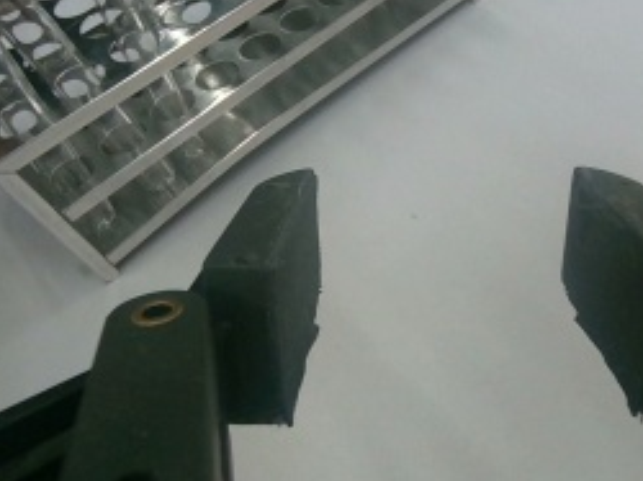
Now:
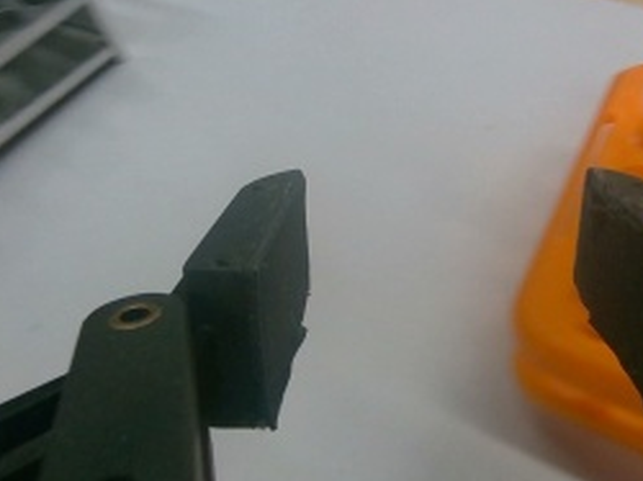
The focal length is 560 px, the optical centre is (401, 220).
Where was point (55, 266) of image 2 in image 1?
[430, 169]
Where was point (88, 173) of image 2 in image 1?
[452, 95]
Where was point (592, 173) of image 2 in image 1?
on the gripper
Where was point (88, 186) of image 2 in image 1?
[453, 106]
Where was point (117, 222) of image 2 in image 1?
[481, 142]
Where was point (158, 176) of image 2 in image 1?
[517, 108]
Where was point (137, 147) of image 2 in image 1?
[495, 80]
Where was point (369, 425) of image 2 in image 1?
out of view
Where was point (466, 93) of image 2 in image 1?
out of view
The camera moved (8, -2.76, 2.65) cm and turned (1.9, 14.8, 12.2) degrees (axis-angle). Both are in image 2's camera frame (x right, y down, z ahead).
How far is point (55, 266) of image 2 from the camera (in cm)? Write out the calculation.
In image 1: (430, 169)
Lens distortion: small
Without the rotation = (430, 169) rotated by (-1.9, -14.8, -12.2) degrees = (275, 197)
Disparity in x = 275 − 55 = 220 px
Pixels from centre = 275 − 401 = -126 px
Depth = (focal length × move right − pixels from centre × move ahead) / disparity = (560 × 8 − (-126) × 2.65) / 220 = (4480 − (-333.9)) / 220 = 4813.9 / 220 = 21.9 cm
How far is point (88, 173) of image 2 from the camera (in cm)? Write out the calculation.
In image 1: (452, 95)
Lens distortion: small
Without the rotation = (452, 95) rotated by (-1.9, -14.8, -12.2) degrees = (281, 120)
Disparity in x = 281 − 88 = 193 px
Pixels from centre = 281 − 401 = -120 px
Depth = (focal length × move right − pixels from centre × move ahead) / disparity = (560 × 8 − (-120) × 2.65) / 193 = (4480 − (-318)) / 193 = 4798 / 193 = 24.9 cm
